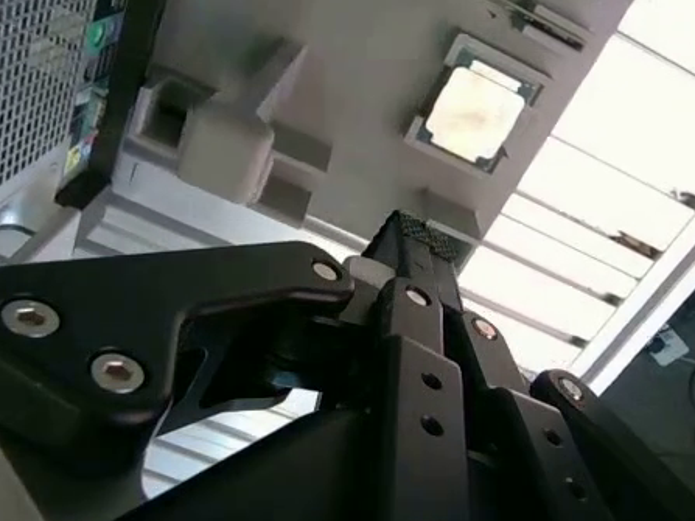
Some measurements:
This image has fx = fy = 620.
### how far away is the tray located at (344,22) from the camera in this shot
12.8 in

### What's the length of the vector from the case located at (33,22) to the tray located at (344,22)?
5.9 in

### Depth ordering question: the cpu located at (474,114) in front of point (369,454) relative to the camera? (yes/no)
no

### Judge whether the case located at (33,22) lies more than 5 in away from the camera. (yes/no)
yes

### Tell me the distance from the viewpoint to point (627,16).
12.4 in

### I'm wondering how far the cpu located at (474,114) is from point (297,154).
3.8 in

